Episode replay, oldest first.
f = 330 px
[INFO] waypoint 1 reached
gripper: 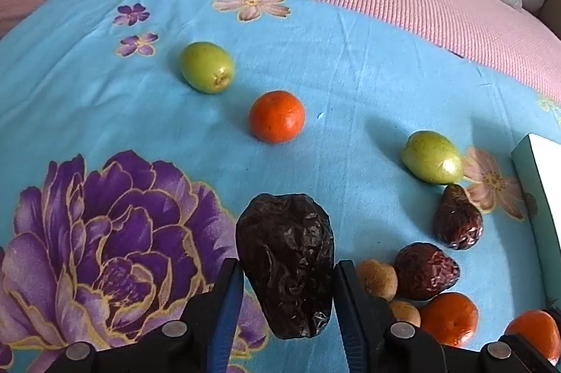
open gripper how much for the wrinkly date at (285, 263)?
Approx. 0.033 m.
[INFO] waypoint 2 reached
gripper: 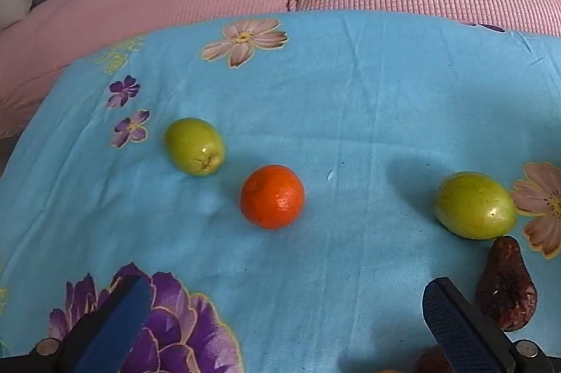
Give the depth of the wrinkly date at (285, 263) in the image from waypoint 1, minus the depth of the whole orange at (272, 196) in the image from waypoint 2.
-0.079 m.
